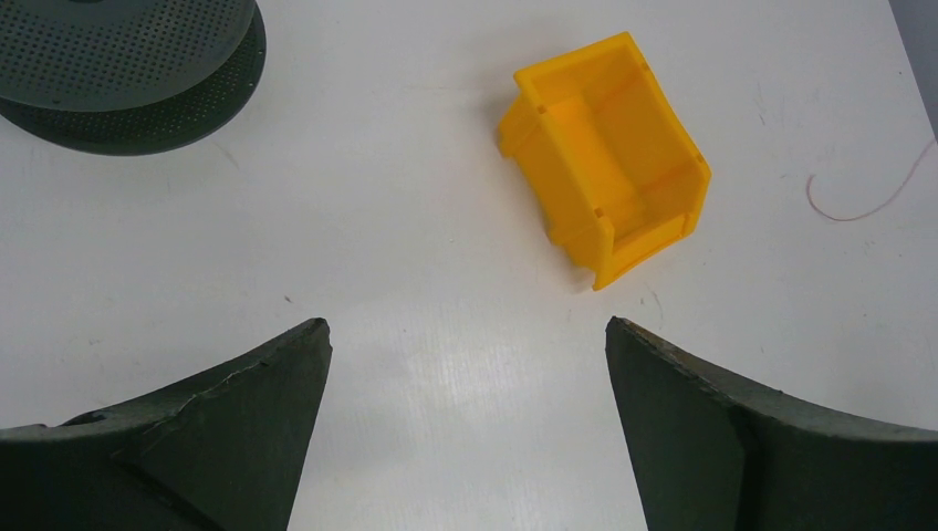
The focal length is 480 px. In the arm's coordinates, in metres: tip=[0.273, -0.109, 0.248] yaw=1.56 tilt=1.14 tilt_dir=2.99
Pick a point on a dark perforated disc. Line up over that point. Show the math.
Dark perforated disc: pixel (121, 55)
Going straight down, the gripper lands at: (382, 364)
Offset right in the image ≈ -0.179 m
Offset up in the image ≈ 0.179 m
Image right, in the arm's axes = (cos(yaw), sin(yaw)) = (cos(1.56), sin(1.56)) = (0.011, 1.000)
Image up, in the arm's axes = (-sin(yaw), cos(yaw)) = (-1.000, 0.011)
Move = offset right · image right + offset up · image up = -0.179 · (0.011, 1.000) + 0.179 · (-1.000, 0.011) = (-0.181, -0.177) m
New position = tip + move = (0.273, -0.109) + (-0.181, -0.177) = (0.092, -0.286) m
Distance to move = √((-0.181)² + (-0.177)²) = 0.253 m
Already lined up (within 0.02 m)? 0.253 ≥ 0.02, so no
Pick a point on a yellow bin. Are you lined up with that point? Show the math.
Yellow bin: pixel (603, 166)
Going straight down, the gripper lands at: (382, 364)
Offset right in the image ≈ 0.196 m
Offset up in the image ≈ 0.189 m
Image right, in the arm's axes = (cos(yaw), sin(yaw)) = (cos(1.56), sin(1.56)) = (0.011, 1.000)
Image up, in the arm's axes = (-sin(yaw), cos(yaw)) = (-1.000, 0.011)
Move = offset right · image right + offset up · image up = 0.196 · (0.011, 1.000) + 0.189 · (-1.000, 0.011) = (-0.187, 0.198) m
New position = tip + move = (0.273, -0.109) + (-0.187, 0.198) = (0.086, 0.089) m
Distance to move = √((-0.187)² + 0.198²) = 0.272 m
Lined up (within 0.02 m)? 0.272 ≥ 0.02, so no
